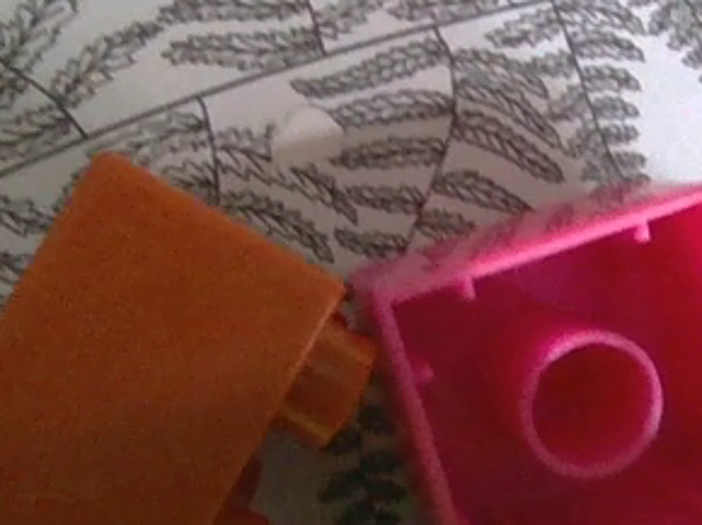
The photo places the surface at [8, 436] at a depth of 0.067m.
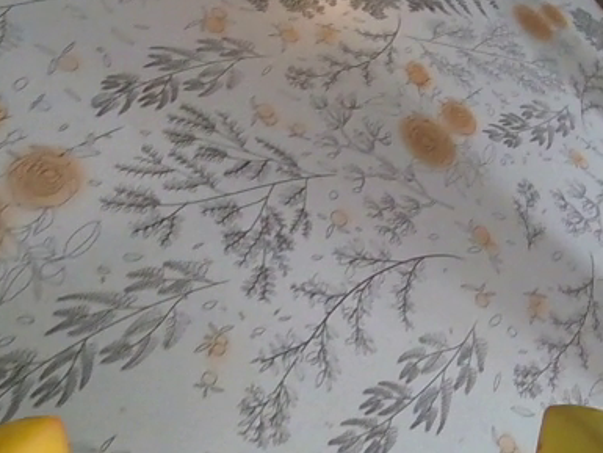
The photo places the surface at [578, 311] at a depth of 0.355m.
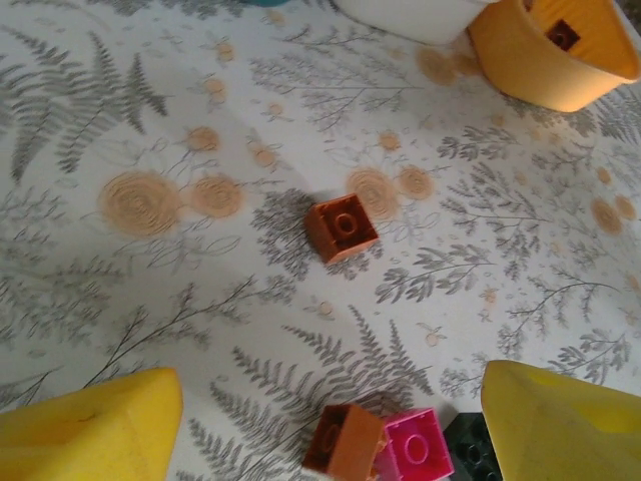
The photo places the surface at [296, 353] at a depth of 0.210m.
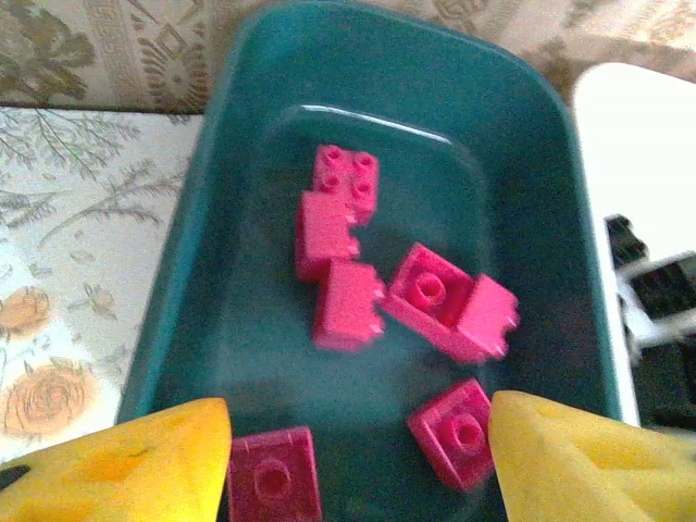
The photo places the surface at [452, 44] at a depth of 0.211m.
